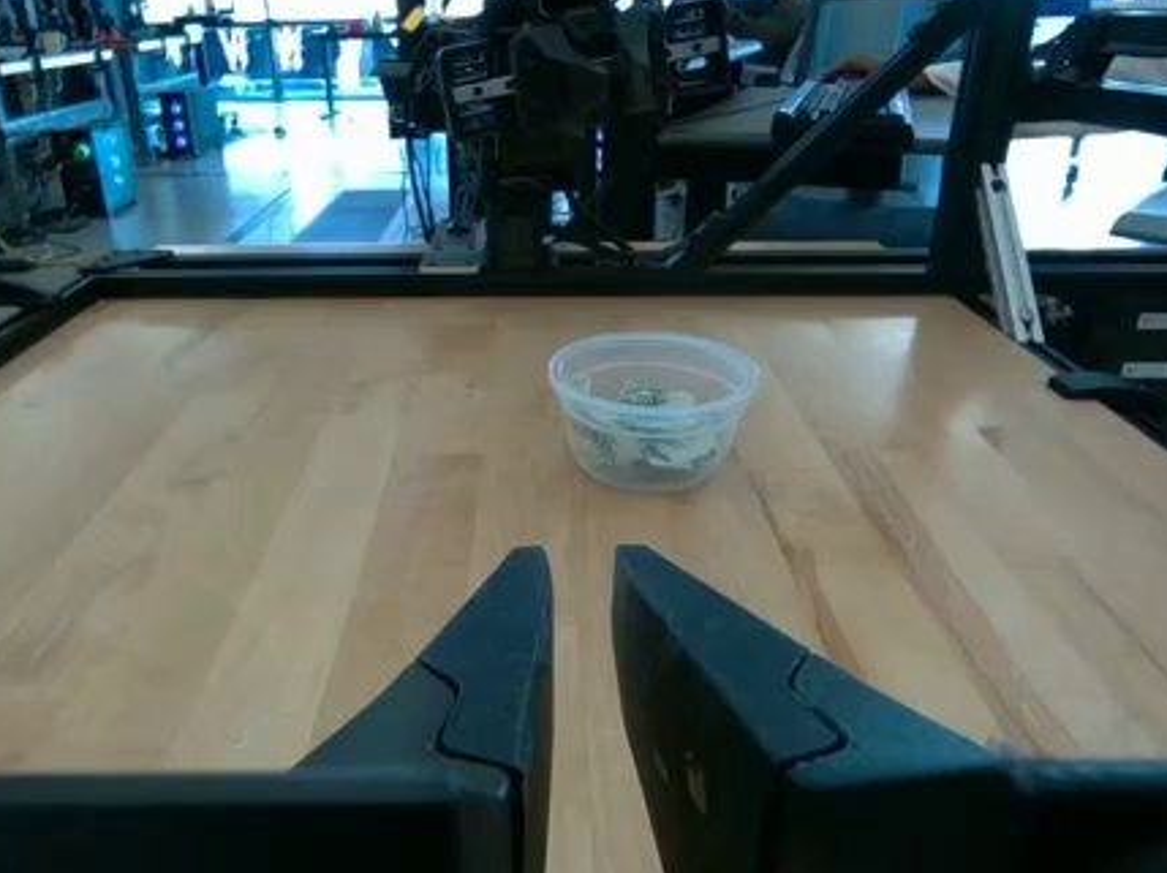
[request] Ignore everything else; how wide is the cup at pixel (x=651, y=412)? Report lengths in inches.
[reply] The width across the cup at pixel (x=651, y=412) works out to 3.5 inches.
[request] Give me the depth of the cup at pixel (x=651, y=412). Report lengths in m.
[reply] The distance from the camera to the cup at pixel (x=651, y=412) is 0.414 meters.
